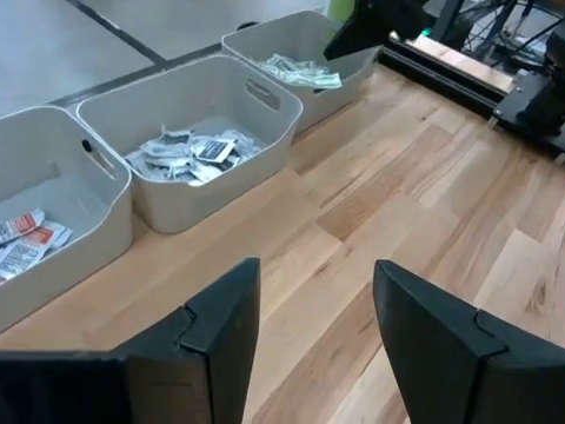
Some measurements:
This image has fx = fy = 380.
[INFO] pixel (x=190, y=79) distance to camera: 17.2in
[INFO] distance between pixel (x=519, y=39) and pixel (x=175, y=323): 129.5in
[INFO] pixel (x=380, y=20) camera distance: 16.5in
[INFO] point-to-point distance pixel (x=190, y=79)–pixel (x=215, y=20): 103.9in
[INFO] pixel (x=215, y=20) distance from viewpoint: 108.0in
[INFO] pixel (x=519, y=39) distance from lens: 103.5in
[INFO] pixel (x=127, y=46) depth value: 90.8in
